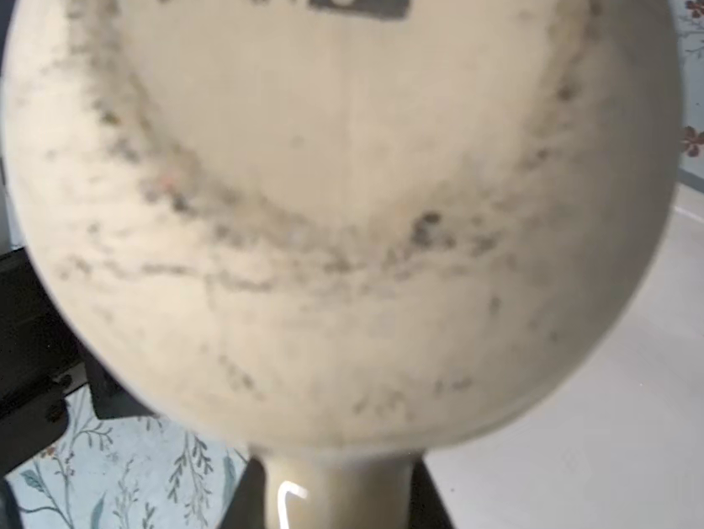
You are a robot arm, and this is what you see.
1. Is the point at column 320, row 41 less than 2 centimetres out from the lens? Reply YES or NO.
NO
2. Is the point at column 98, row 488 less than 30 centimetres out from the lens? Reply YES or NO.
NO
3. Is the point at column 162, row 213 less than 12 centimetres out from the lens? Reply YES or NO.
YES
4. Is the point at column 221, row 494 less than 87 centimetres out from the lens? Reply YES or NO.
YES
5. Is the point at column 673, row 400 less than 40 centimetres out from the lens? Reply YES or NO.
YES
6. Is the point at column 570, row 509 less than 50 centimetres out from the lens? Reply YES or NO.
YES
